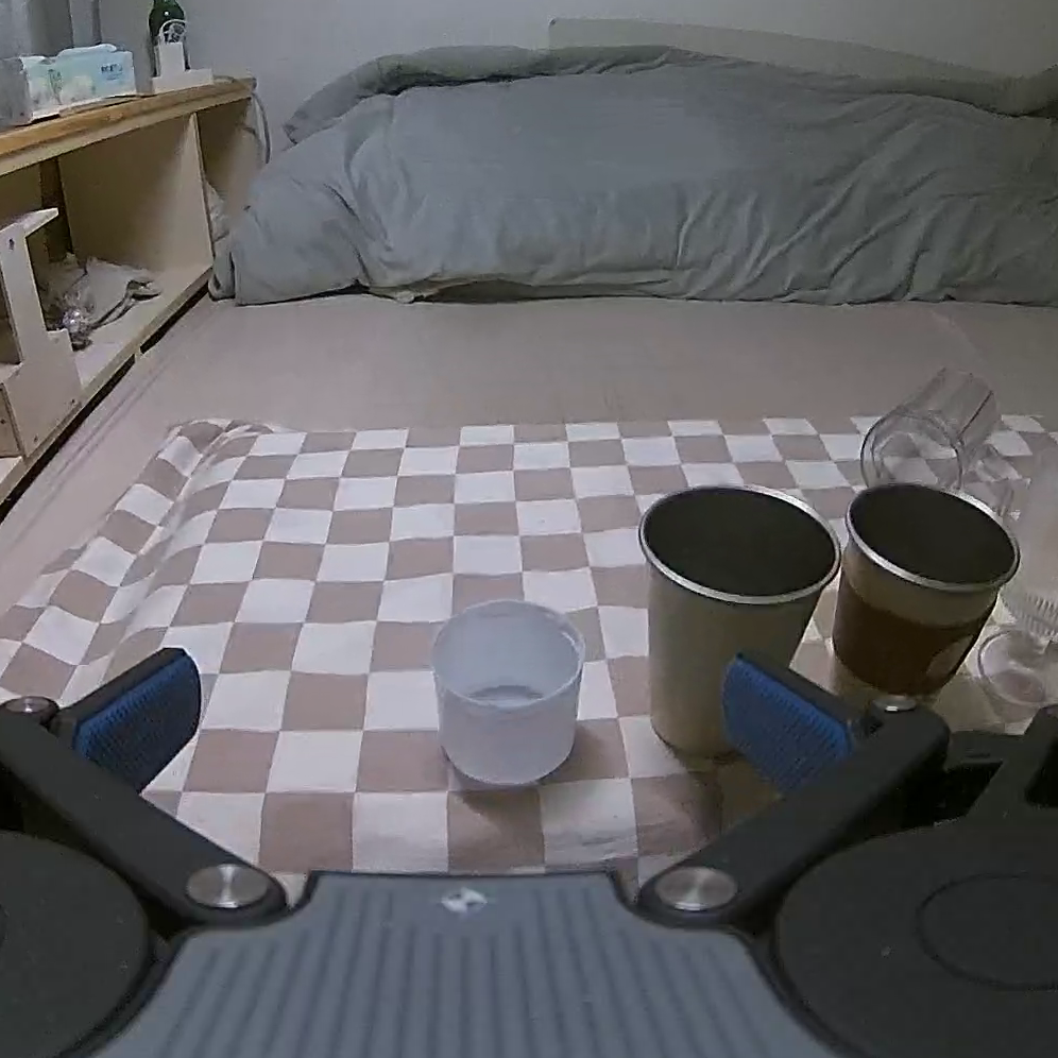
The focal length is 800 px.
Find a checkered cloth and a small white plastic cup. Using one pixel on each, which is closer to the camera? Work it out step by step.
Checkered cloth: at (306, 566), depth ≈ 47.6 cm
Small white plastic cup: at (507, 662), depth ≈ 36.5 cm
Comparison: 36.5 < 47.6
Closer to the camera: small white plastic cup
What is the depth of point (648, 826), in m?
0.310
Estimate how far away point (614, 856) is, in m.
0.300
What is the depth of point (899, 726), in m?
0.086
